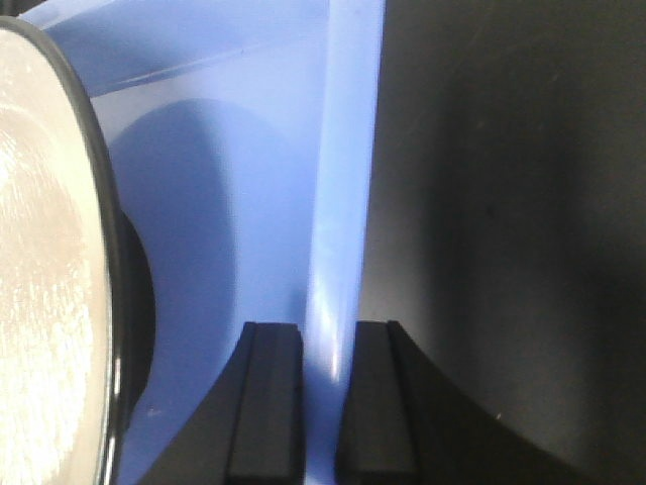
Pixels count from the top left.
Q: Would the point at [254, 97] be farther from the viewpoint than the point at [453, 201]? (yes/no)
A: No
Q: Which one is more in the foreground, the disk near [40, 302] or the point at [615, 375]?
A: The disk near [40, 302]
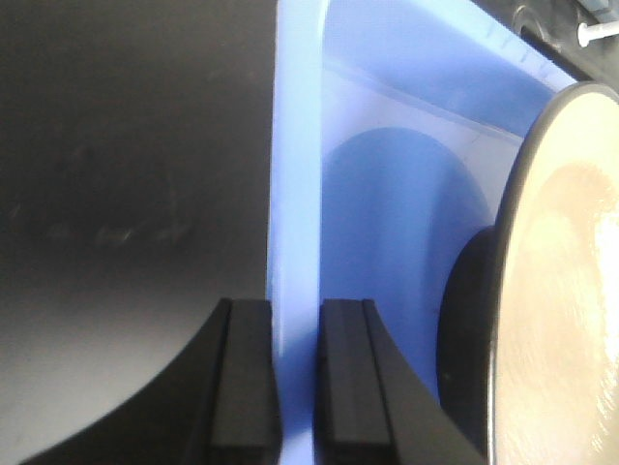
Q: Would the point at [88, 106] be farther from the viewpoint than the disk near [561, 320]? (yes/no)
A: Yes
Q: Which one is more in the foreground, the point at [351, 73] or the point at [111, 30]?
A: The point at [351, 73]
